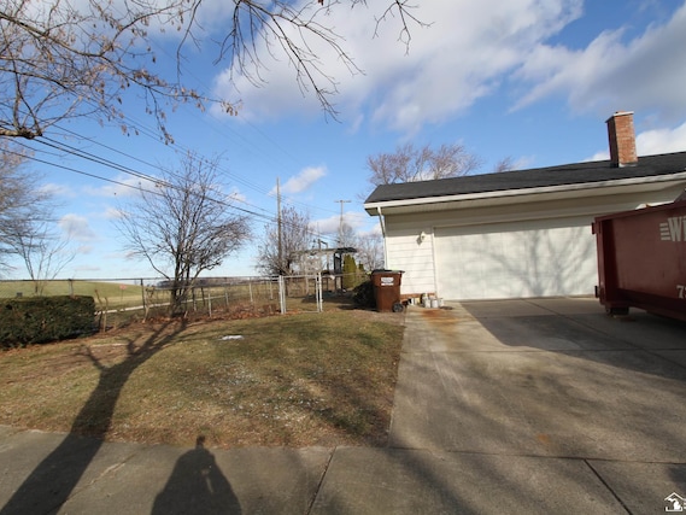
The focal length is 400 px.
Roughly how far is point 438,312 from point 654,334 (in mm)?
4475

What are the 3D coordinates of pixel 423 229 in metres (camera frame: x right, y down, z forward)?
(2.46, -0.84, 12.36)

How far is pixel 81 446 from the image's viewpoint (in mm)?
3665

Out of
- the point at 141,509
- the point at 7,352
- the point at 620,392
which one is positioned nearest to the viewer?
the point at 141,509

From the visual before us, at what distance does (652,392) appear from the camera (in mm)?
4209

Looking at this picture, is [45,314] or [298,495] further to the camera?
[45,314]

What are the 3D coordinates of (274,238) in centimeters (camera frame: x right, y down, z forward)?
(-600, -166, 3453)

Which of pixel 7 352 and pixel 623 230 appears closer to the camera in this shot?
pixel 623 230

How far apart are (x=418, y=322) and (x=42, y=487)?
23.7 feet

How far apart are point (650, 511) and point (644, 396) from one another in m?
2.12

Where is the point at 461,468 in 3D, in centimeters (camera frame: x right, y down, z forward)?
(86, 154, 296)

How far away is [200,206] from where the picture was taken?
15.4 m

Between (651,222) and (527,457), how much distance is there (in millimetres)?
5510

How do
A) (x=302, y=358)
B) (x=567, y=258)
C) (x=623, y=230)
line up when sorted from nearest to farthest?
(x=302, y=358) < (x=623, y=230) < (x=567, y=258)

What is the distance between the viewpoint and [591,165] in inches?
531

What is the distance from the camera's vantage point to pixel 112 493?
2.85m

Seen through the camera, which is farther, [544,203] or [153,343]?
[544,203]

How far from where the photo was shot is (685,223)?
5.83 meters

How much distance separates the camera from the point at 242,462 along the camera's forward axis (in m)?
3.17

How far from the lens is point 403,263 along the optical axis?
40.7 feet

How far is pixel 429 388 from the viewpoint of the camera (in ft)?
15.3

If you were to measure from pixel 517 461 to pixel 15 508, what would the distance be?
3.62 m

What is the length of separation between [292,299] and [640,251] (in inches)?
619
